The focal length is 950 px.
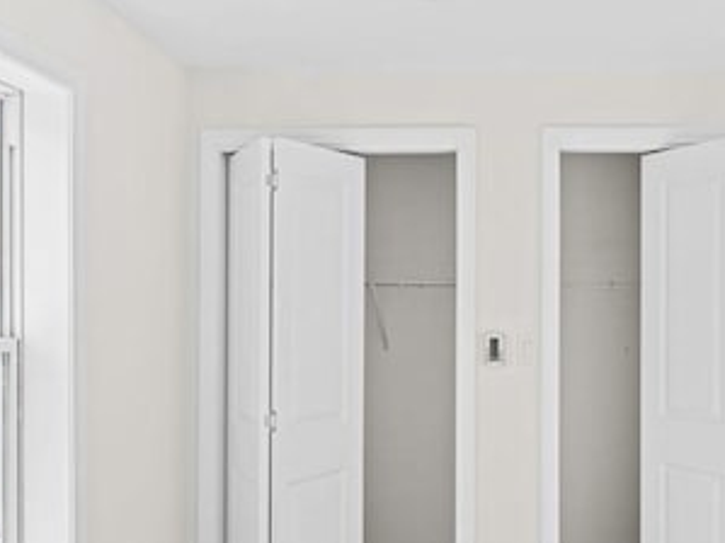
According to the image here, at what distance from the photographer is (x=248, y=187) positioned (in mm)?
3661

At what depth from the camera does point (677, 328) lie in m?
3.56

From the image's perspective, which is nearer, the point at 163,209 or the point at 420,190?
the point at 163,209

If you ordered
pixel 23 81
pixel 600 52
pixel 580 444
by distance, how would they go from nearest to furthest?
pixel 23 81, pixel 600 52, pixel 580 444

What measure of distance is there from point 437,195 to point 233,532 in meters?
1.94

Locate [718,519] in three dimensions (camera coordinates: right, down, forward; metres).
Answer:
(1.33, 0.93, 3.35)

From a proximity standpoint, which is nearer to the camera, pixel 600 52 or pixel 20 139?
pixel 20 139

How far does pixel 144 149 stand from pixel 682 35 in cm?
191

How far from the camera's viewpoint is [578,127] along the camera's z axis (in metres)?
3.77

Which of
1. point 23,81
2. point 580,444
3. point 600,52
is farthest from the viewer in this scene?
point 580,444

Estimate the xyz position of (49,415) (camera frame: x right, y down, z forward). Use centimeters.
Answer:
(-88, 42, 288)

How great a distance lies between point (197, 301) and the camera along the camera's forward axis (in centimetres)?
386

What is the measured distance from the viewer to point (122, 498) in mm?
3239

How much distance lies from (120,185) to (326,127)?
0.95 metres

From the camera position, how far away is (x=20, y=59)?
2.64 m

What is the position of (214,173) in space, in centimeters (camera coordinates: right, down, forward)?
(-56, -38, 391)

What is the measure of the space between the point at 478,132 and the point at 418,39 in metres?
0.54

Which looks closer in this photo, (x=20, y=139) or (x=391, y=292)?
(x=20, y=139)

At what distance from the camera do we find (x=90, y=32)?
3096mm

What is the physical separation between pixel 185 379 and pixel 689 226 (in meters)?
2.05

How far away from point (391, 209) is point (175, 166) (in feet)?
4.29

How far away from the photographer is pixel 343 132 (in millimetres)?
3900

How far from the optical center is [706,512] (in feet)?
11.2
